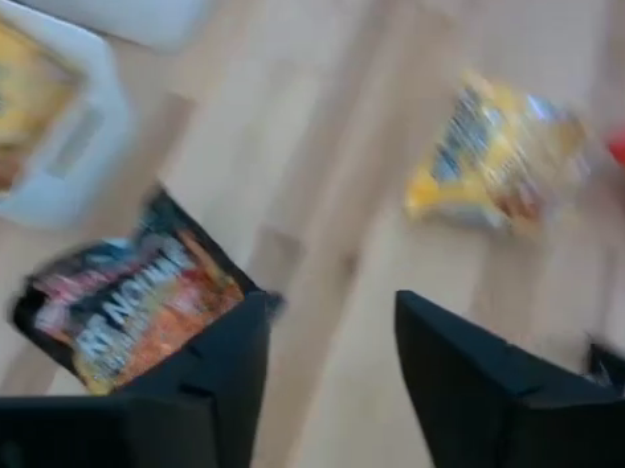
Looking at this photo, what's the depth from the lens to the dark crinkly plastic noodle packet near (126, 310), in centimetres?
Approx. 25.6 cm
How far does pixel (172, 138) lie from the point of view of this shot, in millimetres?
Approx. 353 mm
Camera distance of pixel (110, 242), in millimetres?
Approx. 270 mm
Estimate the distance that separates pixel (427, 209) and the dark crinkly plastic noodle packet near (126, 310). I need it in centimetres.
Approx. 22.3 cm
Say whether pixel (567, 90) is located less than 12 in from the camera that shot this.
No
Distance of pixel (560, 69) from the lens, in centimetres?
Approx. 39.6 cm
